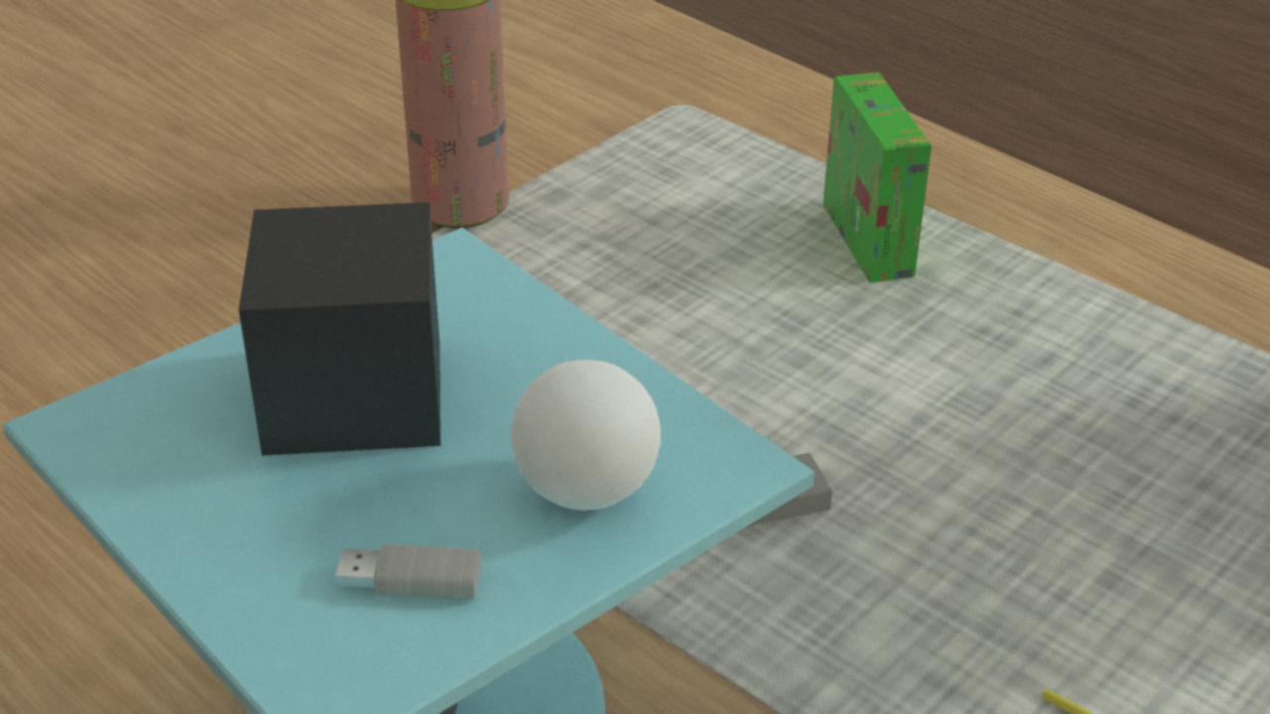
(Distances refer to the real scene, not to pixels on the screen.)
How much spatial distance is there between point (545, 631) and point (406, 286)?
0.388 feet

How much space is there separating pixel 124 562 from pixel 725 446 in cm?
19.4

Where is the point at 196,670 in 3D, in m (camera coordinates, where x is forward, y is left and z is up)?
(0.665, 0.171, -0.122)

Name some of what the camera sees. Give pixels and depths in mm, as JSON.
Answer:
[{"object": "cube", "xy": [342, 328], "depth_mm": 533}, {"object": "USB stick", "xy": [412, 570], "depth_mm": 506}]

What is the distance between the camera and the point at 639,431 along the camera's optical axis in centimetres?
51.8

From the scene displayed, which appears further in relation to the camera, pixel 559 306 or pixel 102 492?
pixel 559 306

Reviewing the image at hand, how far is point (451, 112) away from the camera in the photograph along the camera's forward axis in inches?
34.34

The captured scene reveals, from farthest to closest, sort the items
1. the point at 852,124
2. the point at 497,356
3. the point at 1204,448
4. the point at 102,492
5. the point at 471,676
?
the point at 852,124 → the point at 1204,448 → the point at 497,356 → the point at 102,492 → the point at 471,676

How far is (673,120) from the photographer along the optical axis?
1017 millimetres

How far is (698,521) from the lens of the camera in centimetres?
53.7

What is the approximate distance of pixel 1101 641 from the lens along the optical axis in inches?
26.75

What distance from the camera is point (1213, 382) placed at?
81.6cm

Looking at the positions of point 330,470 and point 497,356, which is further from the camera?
point 497,356

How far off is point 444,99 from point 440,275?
0.24m

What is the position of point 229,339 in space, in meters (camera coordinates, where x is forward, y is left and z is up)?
(0.612, 0.145, 0.006)

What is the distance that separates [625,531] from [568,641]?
0.15 meters

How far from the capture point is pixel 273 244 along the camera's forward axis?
0.56m

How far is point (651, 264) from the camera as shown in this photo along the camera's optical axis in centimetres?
89.3
